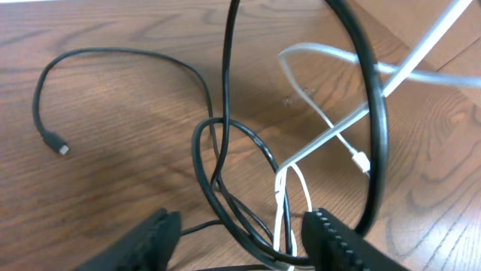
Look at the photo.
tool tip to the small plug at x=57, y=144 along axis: 150 mm.
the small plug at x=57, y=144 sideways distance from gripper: Left: 191 mm.
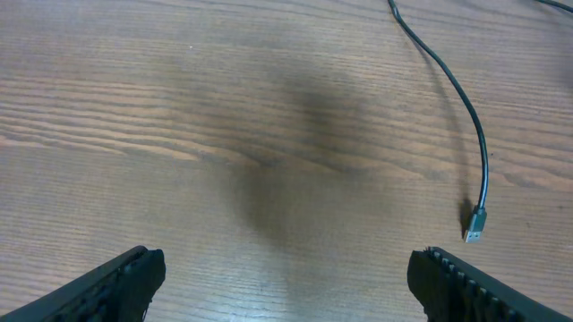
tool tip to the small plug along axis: 135 mm.
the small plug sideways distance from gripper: Right: 167 mm.
